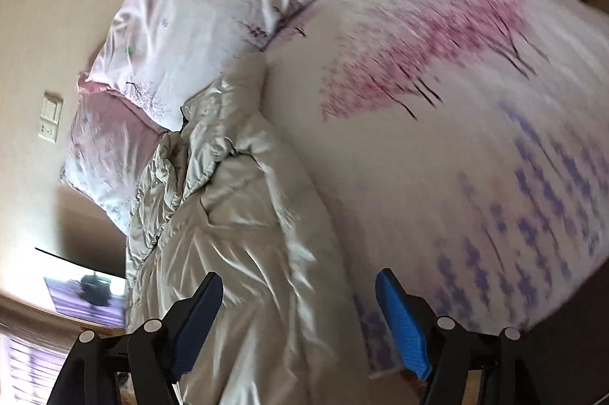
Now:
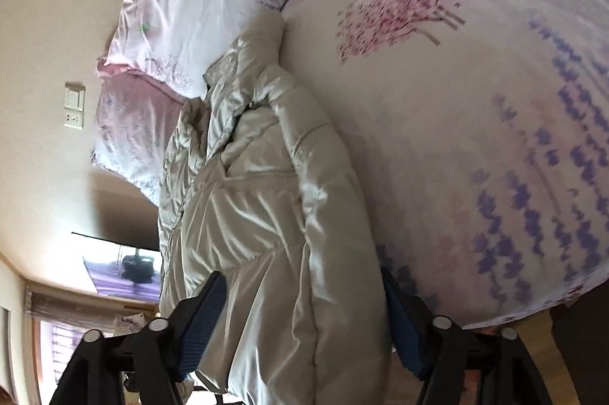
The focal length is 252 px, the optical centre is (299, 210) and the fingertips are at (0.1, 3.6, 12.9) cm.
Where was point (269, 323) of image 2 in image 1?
[264, 361]
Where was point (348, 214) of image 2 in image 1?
[331, 271]
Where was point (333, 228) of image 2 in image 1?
[320, 285]
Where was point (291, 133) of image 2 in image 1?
[278, 193]
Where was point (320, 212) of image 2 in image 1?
[309, 272]
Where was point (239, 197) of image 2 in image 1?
[225, 245]
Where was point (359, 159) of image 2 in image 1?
[337, 220]
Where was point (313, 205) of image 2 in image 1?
[301, 263]
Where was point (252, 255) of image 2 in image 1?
[239, 300]
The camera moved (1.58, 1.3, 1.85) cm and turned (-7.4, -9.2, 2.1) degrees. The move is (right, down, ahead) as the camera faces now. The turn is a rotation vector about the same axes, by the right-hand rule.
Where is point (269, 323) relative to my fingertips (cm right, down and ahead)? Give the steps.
Same point in image 1: (264, 361)
Lens distortion: too large to triangulate
Estimated depth ≈ 11.1 cm
Right of the camera ≈ -1.5 cm
Down from the camera ≈ 5.4 cm
Offset = (right, down, depth) - fingertips = (-1.5, 5.4, 11.1) - (0.1, 3.6, 12.9) = (-1.6, 1.8, -1.8) cm
If I closed now, would that point be between the fingertips? maybe
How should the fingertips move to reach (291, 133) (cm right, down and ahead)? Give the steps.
Same point in image 1: (278, 193)
Lens distortion: too large to triangulate
Estimated depth ≈ 15.0 cm
Right of the camera = (x - centre x) × depth / focal length = (291 - 299) × 15.0 / 252 = -0.5 cm
Down from the camera = (y - centre y) × depth / focal length = (133 - 210) × 15.0 / 252 = -4.6 cm
Offset = (right, down, depth) - fingertips = (-0.5, -4.6, 15.0) - (0.1, 3.6, 12.9) = (-0.6, -8.2, 2.1) cm
If I closed now, would that point be between the fingertips? no
